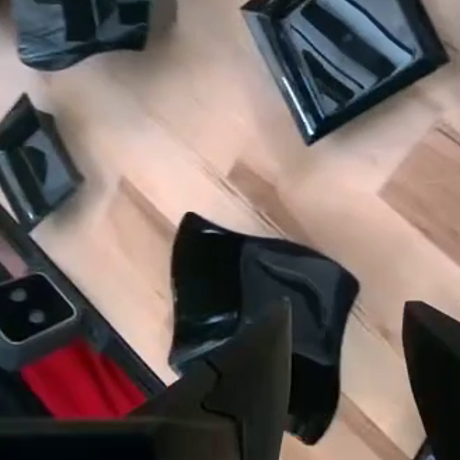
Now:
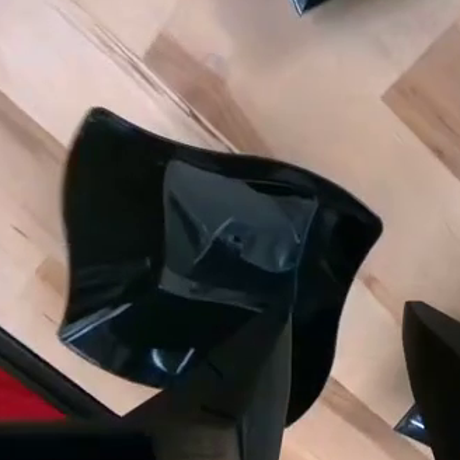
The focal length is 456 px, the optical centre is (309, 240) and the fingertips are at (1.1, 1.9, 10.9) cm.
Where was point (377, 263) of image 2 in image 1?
[391, 317]
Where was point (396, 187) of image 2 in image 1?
[396, 257]
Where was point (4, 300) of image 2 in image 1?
[145, 340]
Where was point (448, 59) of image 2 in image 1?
[420, 164]
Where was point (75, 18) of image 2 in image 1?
[189, 158]
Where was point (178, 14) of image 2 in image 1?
[247, 148]
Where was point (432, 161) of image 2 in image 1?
[420, 238]
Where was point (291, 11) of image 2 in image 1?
[302, 144]
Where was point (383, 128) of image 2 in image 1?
[380, 215]
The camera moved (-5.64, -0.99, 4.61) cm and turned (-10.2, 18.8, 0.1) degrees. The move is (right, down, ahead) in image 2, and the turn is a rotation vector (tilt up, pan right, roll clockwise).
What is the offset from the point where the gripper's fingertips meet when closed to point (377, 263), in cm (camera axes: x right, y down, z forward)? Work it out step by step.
Match in image 1: (391, 317)
Lens distortion: small
Without the rotation = (391, 317) rotated by (10.2, -18.8, -0.1) degrees = (240, 234)
Shift in x = 240 - 377 = -137 px
Pixels from centre = 240 - 309 = -69 px
Depth = (focal length * move right - pixels from centre * move ahead) / shift = (456 * (-5.64) - (-69) * 4.61) / (-137) = (-2571.84 - (-318.09)) / (-137) = -2253.75 / (-137) = 16.5 cm
Right of the camera = (x - centre x) * depth / focal length = (377 - 309) * 16.5 / 456 = 2.5 cm
Down from the camera = (y - centre y) * depth / focal length = (263 - 240) * 16.5 / 456 = 0.8 cm
From the fingertips = (right, down, depth) - fingertips = (2.5, 0.8, 16.5) - (1.1, 1.9, 10.9) = (1.4, -1.1, 5.6) cm
Between the fingers? no
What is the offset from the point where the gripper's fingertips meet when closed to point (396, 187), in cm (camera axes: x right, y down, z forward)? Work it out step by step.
Match in image 1: (396, 257)
Lens distortion: small
Without the rotation = (396, 257) rotated by (10.2, -18.8, -0.1) degrees = (245, 175)
Shift in x = 245 - 396 = -151 px
Pixels from centre = 245 - 309 = -64 px
Depth = (focal length * move right - pixels from centre * move ahead) / shift = (456 * (-5.64) - (-64) * 4.61) / (-151) = (-2571.84 - (-295.04)) / (-151) = -2276.8 / (-151) = 15.1 cm
Right of the camera = (x - centre x) * depth / focal length = (396 - 309) * 15.1 / 456 = 2.9 cm
Down from the camera = (y - centre y) * depth / focal length = (187 - 240) * 15.1 / 456 = -1.8 cm
From the fingertips = (right, down, depth) - fingertips = (2.9, -1.8, 15.1) - (1.1, 1.9, 10.9) = (1.8, -3.7, 4.2) cm
Between the fingers? no
